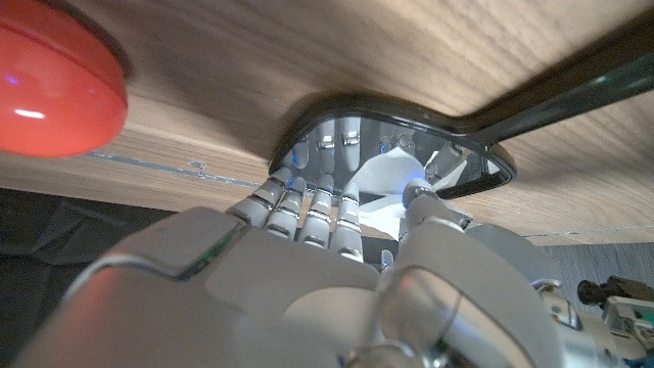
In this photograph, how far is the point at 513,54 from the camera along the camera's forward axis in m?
0.089

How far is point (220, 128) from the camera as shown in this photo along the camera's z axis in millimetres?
151

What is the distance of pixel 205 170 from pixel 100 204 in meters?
0.336

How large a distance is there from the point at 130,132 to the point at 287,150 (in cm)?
11.8

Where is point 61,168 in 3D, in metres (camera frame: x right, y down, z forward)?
(-0.287, -0.024, 0.243)

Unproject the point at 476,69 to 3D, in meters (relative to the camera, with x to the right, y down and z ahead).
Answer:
(0.062, -0.048, 0.097)

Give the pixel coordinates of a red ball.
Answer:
(56, 83)

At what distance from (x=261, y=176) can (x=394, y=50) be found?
17.4 centimetres

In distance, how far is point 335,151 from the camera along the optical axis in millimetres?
137

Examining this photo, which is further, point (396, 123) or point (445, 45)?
point (396, 123)

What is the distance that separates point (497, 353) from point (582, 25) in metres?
0.103

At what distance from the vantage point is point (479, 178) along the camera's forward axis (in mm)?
159

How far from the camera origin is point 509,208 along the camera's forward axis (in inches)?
11.58

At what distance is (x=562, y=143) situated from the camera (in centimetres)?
14.5

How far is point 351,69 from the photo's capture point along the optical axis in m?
0.100

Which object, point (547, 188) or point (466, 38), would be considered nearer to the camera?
point (466, 38)

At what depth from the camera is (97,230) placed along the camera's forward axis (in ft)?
1.295

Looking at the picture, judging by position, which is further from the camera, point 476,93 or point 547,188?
point 547,188
